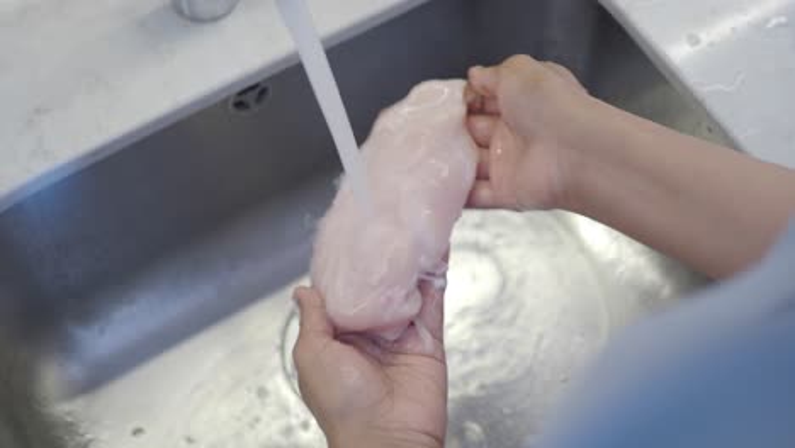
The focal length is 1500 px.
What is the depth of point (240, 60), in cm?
100.8
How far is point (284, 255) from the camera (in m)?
1.212
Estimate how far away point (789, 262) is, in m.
0.608
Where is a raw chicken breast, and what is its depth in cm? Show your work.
Position in the image: (400, 212)
Endpoints: (349, 331), (454, 80)
Apparent size = √((454 − 349)² + (331 − 80)²) = 272 px
Real size ≈ 18.0 cm
Depth = focal length × real size / apparent size = 1500 × 18.0 / 272 = 99.3 cm
